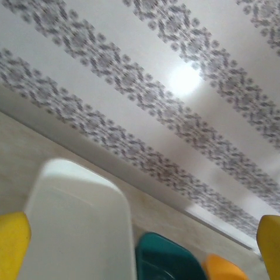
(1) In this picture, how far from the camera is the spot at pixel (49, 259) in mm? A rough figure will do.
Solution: From the viewpoint of this photo, the spot at pixel (49, 259) is 309 mm away.
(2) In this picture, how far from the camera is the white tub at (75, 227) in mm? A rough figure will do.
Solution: From the viewpoint of this photo, the white tub at (75, 227) is 370 mm away.
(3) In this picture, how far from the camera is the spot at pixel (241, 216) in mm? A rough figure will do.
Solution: From the viewpoint of this photo, the spot at pixel (241, 216) is 735 mm away.
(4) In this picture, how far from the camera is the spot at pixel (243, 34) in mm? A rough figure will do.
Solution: From the viewpoint of this photo, the spot at pixel (243, 34) is 446 mm away.
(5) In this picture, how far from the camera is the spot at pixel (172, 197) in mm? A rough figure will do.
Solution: From the viewpoint of this photo, the spot at pixel (172, 197) is 658 mm away.
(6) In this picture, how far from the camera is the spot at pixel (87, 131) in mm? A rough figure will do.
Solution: From the viewpoint of this photo, the spot at pixel (87, 131) is 526 mm away.
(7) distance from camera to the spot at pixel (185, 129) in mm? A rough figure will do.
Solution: The spot at pixel (185, 129) lies at roughly 549 mm from the camera.
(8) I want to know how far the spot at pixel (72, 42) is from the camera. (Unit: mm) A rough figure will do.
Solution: The distance between the lens and the spot at pixel (72, 42) is 428 mm.
